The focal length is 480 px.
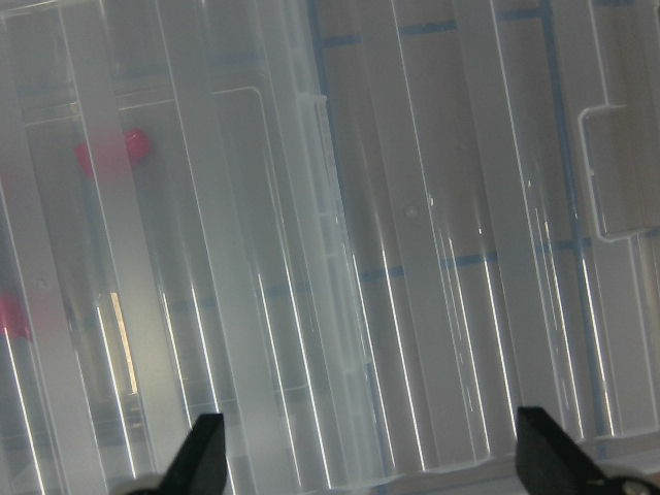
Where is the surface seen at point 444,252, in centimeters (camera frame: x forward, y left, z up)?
(49.6, -11.7, -0.5)

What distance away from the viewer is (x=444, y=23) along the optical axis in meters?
0.484

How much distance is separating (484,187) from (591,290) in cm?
15.7

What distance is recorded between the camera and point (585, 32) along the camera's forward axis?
19.21 inches

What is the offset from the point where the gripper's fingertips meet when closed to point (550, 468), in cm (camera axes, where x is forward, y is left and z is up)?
(-3.8, -4.4, 0.1)

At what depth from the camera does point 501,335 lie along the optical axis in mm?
502

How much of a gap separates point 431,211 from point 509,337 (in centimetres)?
15.6

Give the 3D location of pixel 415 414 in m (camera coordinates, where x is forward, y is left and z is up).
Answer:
(0.503, -0.087, -0.175)

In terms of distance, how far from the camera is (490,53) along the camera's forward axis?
19.17 inches

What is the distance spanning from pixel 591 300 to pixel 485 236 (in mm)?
132

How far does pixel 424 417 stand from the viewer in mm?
503

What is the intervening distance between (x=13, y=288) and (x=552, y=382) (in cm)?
54.6

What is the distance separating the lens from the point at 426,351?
1.641ft

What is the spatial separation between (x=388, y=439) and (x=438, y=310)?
14.5 cm

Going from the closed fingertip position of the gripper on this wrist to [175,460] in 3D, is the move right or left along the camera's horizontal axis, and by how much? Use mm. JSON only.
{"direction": "left", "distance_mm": 50}

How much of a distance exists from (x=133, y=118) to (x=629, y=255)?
0.523 metres

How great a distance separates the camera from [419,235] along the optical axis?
19.46 inches

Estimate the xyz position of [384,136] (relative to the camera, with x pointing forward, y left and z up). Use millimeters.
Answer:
(488, -53, 113)

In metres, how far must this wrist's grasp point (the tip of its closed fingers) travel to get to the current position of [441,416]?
0.378

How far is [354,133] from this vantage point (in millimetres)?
486

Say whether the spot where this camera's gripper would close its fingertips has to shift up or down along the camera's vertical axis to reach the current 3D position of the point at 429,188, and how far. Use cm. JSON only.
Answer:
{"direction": "up", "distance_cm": 11.9}

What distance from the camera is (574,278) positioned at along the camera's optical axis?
501mm
